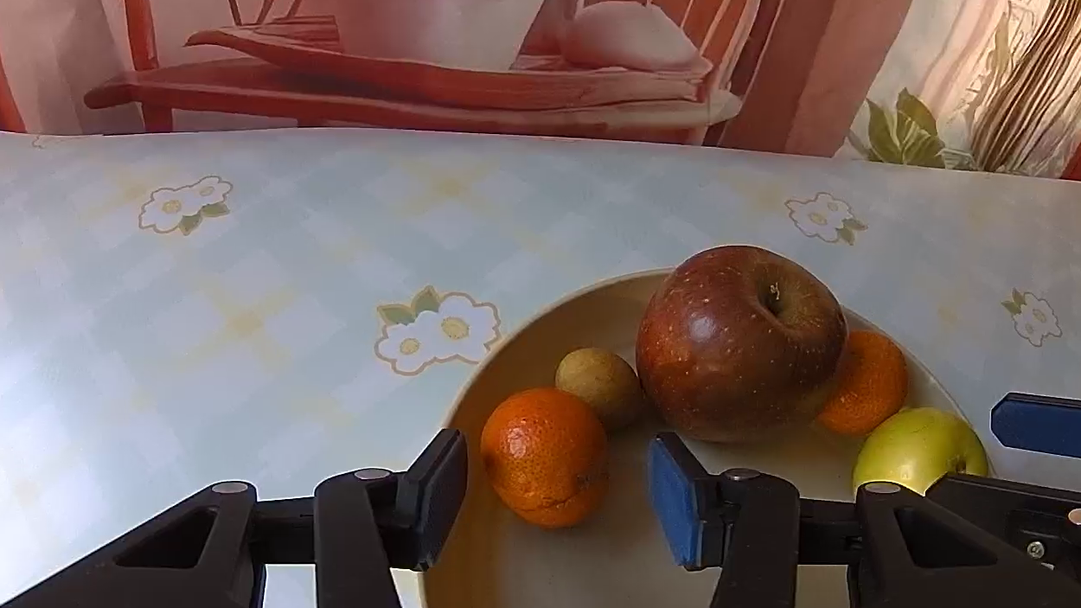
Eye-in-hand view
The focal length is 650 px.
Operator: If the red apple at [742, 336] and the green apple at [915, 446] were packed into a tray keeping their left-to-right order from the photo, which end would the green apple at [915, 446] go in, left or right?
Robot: right
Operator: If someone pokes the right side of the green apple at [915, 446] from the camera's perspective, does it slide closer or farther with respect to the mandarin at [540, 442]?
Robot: closer
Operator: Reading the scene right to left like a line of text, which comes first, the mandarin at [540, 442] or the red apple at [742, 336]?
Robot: the red apple
